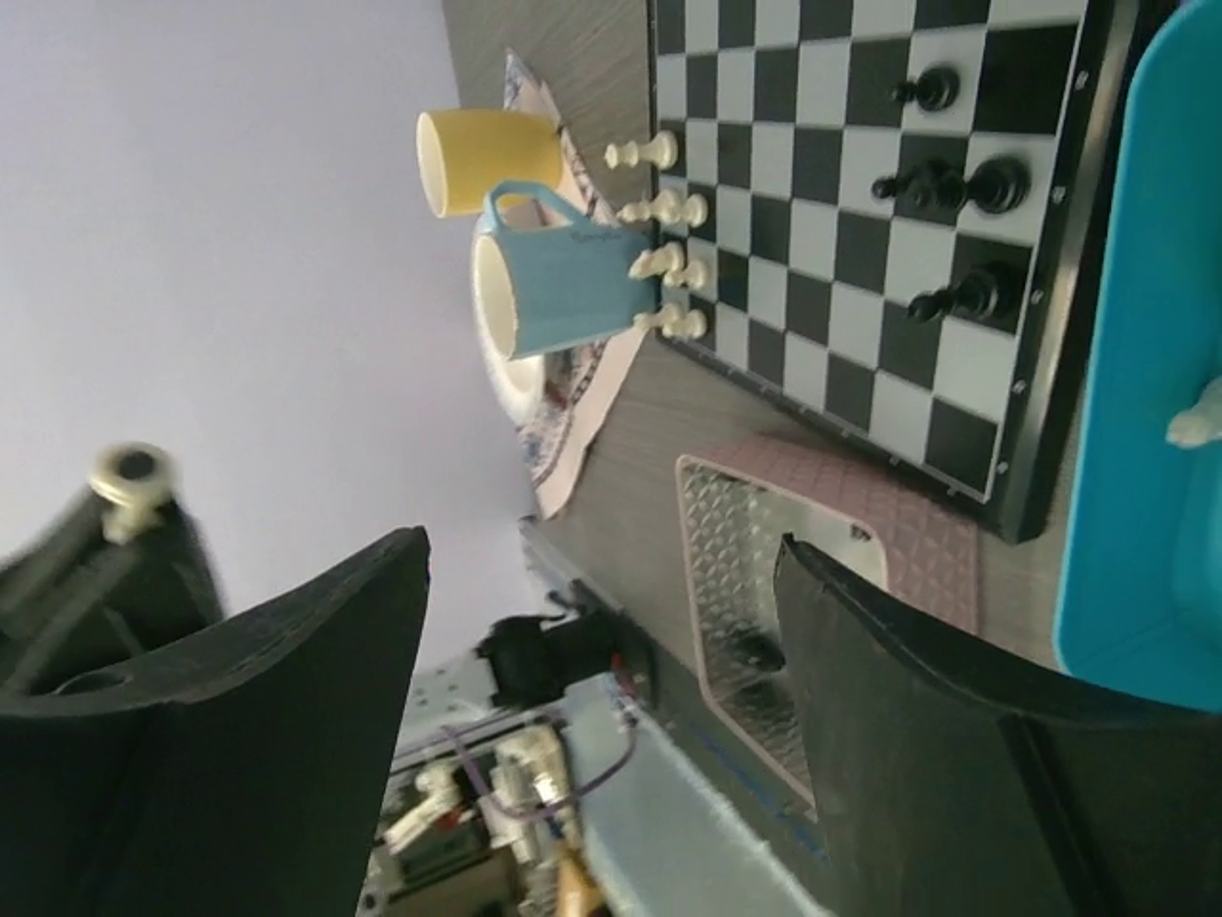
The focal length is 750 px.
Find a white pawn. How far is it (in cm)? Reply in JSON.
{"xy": [659, 151], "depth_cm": 42.3}
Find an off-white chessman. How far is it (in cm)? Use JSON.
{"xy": [669, 209], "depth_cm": 41.1}
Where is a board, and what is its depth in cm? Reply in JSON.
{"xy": [778, 106], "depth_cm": 33.5}
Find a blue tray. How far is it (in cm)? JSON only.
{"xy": [1138, 612], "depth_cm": 23.1}
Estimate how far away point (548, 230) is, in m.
0.478
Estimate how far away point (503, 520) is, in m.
1.036
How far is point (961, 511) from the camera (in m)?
0.294
